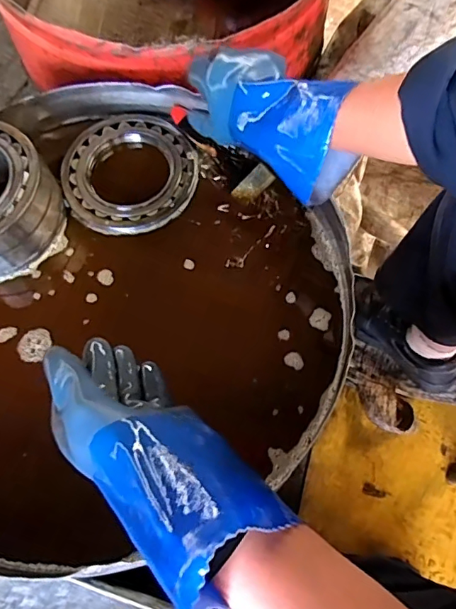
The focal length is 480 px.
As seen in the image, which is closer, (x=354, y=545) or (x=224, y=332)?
(x=224, y=332)

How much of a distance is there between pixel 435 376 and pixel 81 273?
58.4 centimetres

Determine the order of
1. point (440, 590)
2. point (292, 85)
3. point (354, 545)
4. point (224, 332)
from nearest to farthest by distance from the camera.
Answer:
point (440, 590) → point (292, 85) → point (224, 332) → point (354, 545)

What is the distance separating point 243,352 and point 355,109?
28.2 cm

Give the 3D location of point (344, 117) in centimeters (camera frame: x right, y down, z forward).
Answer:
(10.1, -16.1, 40.4)

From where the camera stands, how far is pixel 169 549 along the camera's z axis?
24.5cm

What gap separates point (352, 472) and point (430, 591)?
420 mm

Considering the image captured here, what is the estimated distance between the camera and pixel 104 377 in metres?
0.41

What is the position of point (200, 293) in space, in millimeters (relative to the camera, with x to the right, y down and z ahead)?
(-31, -14, 580)

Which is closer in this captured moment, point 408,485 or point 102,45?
point 102,45

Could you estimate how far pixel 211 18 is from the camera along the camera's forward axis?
3.124 feet

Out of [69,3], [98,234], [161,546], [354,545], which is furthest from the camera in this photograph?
[69,3]

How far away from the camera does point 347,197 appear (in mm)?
909

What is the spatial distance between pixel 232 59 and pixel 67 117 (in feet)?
0.93

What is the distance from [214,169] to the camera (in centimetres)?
64.4

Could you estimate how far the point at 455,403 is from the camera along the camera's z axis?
823mm

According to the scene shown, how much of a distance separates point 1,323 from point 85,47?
15.29 inches

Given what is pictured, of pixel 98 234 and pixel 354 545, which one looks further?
pixel 354 545

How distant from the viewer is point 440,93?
334 mm

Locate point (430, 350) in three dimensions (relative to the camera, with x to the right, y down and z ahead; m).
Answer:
(0.330, 0.074, 0.755)

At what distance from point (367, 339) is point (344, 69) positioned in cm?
45.8

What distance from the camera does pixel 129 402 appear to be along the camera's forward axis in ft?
1.31

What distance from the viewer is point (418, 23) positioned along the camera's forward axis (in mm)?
671
